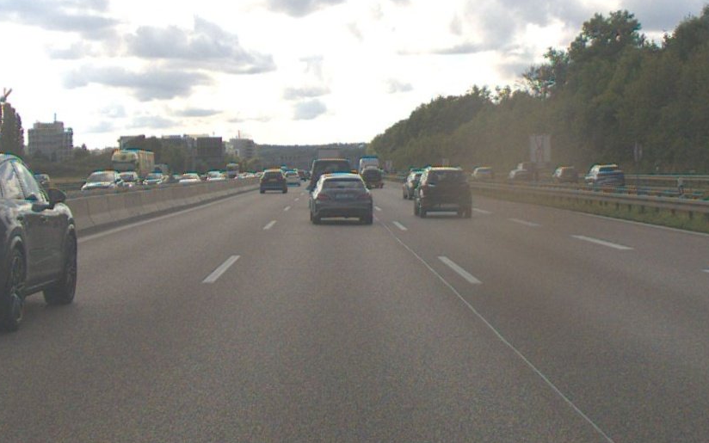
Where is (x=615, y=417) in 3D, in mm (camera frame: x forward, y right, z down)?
(8492, 1586, 1136)

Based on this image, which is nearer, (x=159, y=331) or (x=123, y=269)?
(x=159, y=331)

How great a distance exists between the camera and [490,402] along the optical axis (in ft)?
29.6

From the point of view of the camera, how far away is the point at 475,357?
438 inches

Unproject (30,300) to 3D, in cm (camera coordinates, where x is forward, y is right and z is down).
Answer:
(1420, -330, 76)

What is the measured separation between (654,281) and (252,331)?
23.0 feet

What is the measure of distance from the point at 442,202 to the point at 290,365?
34.9 m

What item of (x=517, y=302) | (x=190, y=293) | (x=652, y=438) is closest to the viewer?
(x=652, y=438)

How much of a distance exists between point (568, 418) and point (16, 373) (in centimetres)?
427

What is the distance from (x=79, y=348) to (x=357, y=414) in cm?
386

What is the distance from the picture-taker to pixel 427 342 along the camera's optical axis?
1185 centimetres

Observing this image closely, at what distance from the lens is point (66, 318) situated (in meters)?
14.3

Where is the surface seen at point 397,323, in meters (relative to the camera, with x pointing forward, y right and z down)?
(13.53, 0.42, 0.94)

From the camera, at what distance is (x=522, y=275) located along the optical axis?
63.1 feet

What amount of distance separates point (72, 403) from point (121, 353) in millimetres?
2363

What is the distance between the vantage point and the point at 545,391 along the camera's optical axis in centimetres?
942

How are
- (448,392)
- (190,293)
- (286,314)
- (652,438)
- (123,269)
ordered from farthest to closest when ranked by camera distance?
(123,269) > (190,293) > (286,314) > (448,392) > (652,438)

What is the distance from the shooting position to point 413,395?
31.0ft

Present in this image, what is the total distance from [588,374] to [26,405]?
4.00 meters

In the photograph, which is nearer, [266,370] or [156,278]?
[266,370]

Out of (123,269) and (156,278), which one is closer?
(156,278)

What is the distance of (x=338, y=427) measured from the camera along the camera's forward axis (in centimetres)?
825

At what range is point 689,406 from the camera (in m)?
8.94
